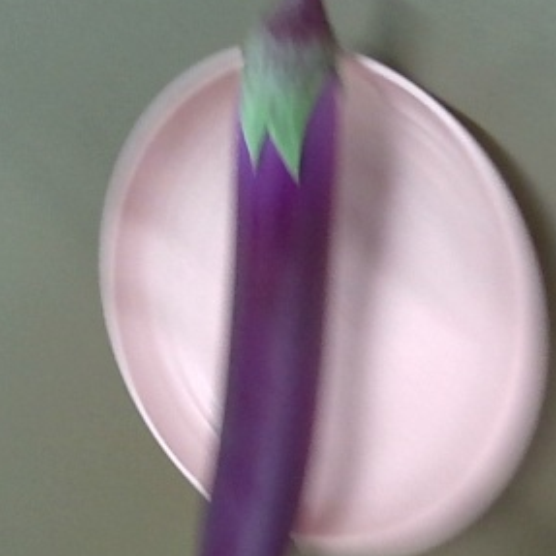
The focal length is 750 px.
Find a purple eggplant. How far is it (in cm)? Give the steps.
Pixel: (291, 88)
Endpoints: (235, 276), (326, 284)
Size in pixels = √((326 - 235)² + (284 - 276)²) = 91 px
Real size ≈ 3.1 cm
Depth = focal length × real size / size in pixels = 750 × 3.1 / 91 = 25.5 cm
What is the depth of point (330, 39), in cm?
24.2
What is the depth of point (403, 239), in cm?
28.1
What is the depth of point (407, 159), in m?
0.271
